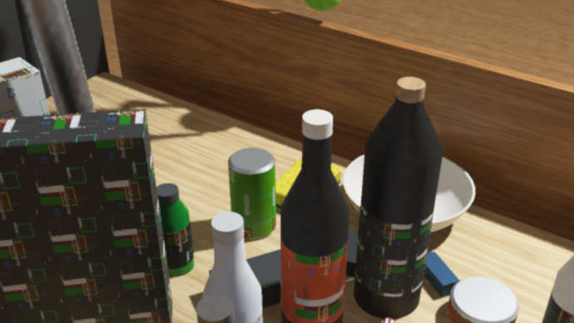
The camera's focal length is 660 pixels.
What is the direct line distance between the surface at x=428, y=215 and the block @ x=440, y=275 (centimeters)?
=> 14.7
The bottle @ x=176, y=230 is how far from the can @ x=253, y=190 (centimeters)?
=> 12.1
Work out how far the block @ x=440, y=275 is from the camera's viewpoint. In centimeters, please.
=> 86.4
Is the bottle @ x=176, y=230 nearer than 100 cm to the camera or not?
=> yes
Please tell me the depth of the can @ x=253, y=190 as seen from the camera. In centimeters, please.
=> 90.9
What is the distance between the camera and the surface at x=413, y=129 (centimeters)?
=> 69.7
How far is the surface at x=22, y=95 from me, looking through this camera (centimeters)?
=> 80.0
